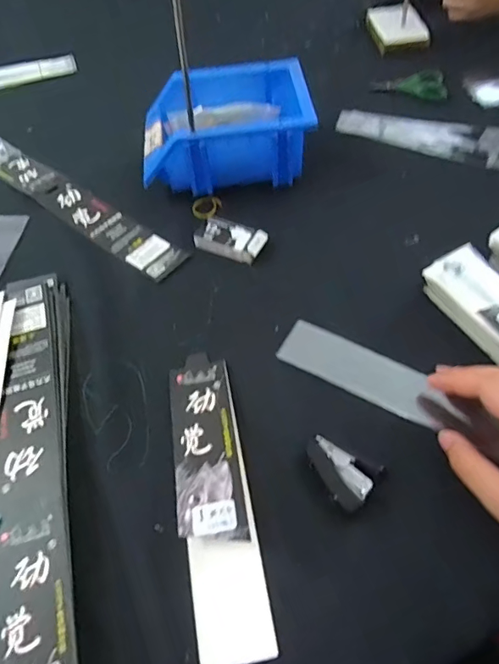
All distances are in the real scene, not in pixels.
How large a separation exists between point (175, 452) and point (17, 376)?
14.7 centimetres

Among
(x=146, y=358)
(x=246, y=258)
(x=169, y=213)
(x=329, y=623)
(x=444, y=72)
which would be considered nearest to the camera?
(x=329, y=623)

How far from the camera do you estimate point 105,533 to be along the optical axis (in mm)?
327

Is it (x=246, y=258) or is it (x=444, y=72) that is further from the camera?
(x=444, y=72)

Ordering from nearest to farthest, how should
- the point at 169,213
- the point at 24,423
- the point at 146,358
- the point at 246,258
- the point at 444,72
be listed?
the point at 24,423, the point at 146,358, the point at 246,258, the point at 169,213, the point at 444,72

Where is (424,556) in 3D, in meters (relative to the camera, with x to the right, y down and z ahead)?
(0.116, 0.149, 0.322)

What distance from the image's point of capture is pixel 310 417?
1.193 feet

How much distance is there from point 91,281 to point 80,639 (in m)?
0.290

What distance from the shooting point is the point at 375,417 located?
36.8cm

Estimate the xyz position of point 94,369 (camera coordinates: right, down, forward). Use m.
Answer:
(-0.128, 0.031, 0.398)

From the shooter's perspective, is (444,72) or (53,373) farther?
(444,72)

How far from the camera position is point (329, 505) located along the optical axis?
0.332 metres

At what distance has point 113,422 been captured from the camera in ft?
1.212

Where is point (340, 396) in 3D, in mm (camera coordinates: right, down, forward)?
(72, 51, 379)

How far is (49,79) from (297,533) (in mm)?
704

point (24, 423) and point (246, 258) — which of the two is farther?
point (246, 258)

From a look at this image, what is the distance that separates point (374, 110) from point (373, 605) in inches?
21.30

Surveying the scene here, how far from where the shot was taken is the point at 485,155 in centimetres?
52.7

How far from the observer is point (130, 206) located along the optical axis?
1.709ft

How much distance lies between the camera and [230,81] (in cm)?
53.7

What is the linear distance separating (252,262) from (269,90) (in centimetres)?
21.6

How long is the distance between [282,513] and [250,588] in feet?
0.163

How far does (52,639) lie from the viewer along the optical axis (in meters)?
0.289
